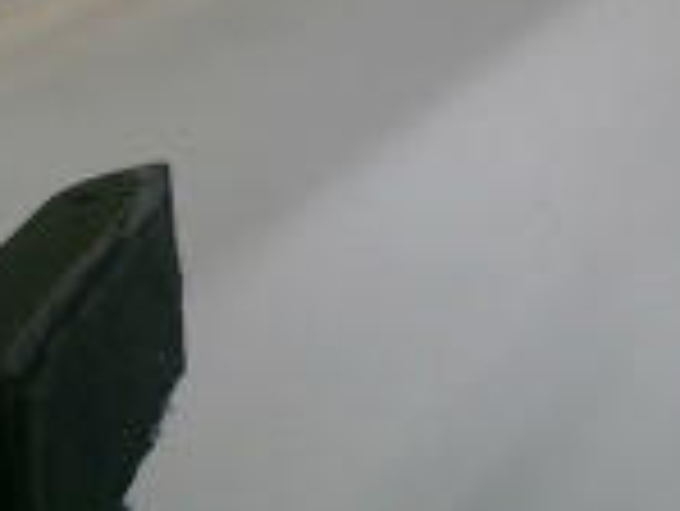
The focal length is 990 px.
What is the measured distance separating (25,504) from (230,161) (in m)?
0.183

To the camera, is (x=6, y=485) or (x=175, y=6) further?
(x=175, y=6)

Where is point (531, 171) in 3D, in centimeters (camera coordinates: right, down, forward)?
(5.0, -2.2, 25.1)

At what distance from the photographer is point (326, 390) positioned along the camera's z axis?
211 mm

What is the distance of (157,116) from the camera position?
0.257 metres

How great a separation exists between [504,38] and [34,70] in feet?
0.426

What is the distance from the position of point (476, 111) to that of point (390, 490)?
11.0 centimetres

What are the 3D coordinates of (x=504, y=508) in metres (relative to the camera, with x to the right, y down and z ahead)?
(0.033, 0.049, 0.197)

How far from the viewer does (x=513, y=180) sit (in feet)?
0.814

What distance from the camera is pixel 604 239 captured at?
0.238 m

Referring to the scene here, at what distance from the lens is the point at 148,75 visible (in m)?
0.265

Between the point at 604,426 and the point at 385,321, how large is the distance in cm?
5.2

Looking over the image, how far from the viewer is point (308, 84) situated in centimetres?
26.6

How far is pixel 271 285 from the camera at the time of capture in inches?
8.91

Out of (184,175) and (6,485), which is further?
(184,175)

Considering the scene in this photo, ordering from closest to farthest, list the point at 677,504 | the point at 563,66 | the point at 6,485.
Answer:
the point at 6,485, the point at 677,504, the point at 563,66

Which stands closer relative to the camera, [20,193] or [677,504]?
[677,504]

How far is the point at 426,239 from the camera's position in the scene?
23.6 centimetres

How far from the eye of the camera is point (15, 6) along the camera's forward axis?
10.99 inches

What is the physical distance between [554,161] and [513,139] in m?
0.013

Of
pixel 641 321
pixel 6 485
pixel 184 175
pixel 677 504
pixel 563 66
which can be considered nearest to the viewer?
pixel 6 485

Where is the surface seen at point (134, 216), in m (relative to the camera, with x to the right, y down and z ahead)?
(-0.017, -0.004, 0.087)

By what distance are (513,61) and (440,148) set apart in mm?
42
